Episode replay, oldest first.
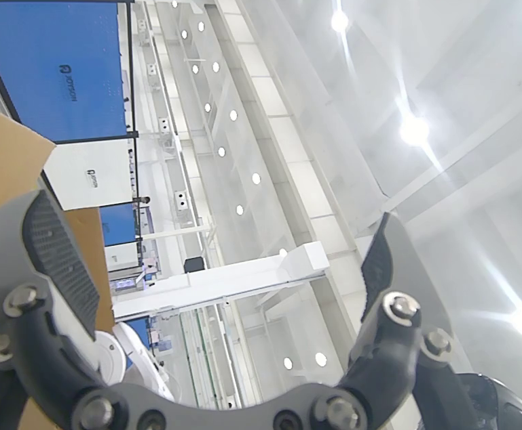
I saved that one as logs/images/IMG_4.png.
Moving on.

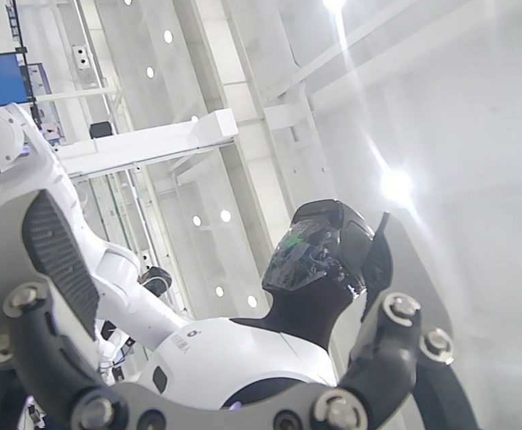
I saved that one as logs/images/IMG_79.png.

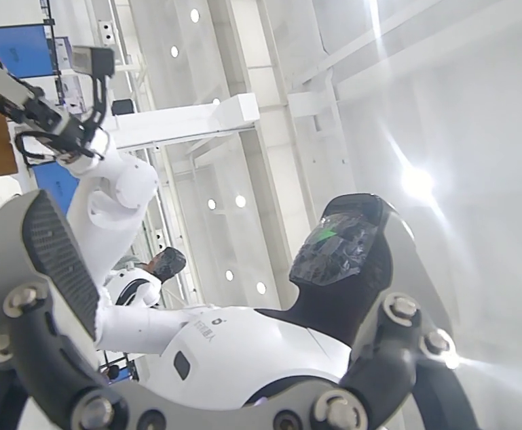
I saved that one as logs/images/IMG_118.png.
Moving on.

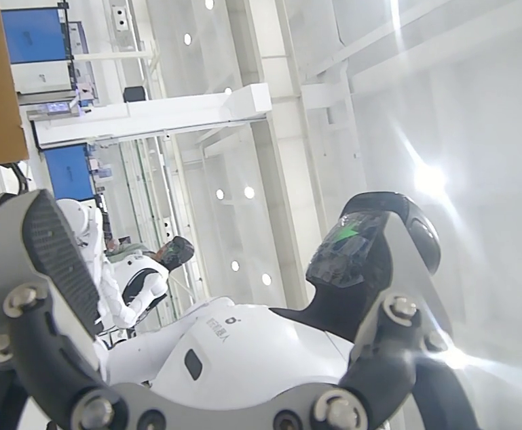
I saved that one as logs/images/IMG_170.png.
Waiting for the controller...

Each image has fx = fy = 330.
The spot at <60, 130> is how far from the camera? Roughly 5.62 m
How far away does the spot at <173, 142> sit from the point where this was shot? Roughly 6.99 m
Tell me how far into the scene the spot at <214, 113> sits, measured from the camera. Roughly 5.91 m
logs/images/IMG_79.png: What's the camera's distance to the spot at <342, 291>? Roughly 0.59 m
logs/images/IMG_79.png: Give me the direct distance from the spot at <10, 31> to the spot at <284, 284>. Roughly 3.99 m
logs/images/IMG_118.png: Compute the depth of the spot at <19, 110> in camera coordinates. Roughly 0.33 m
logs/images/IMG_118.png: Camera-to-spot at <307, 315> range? Roughly 0.57 m
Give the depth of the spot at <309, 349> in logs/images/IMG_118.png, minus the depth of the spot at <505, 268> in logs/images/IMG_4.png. -3.60 m
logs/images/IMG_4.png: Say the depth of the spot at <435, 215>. Roughly 4.68 m
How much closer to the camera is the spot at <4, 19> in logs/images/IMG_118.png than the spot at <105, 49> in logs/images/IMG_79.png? 3.05 m
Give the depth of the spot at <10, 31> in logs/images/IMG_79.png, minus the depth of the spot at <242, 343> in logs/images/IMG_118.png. 2.40 m
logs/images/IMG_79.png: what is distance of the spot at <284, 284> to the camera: Roughly 0.59 m
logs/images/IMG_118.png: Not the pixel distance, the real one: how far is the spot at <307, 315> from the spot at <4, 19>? Roughly 4.30 m
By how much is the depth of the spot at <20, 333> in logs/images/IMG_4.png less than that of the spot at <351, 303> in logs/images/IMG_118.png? 0.49 m
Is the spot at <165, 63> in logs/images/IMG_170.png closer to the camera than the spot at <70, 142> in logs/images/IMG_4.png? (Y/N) N
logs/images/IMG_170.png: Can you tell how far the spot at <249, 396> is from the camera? Roughly 0.39 m
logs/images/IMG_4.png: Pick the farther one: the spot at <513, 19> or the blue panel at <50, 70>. The spot at <513, 19>
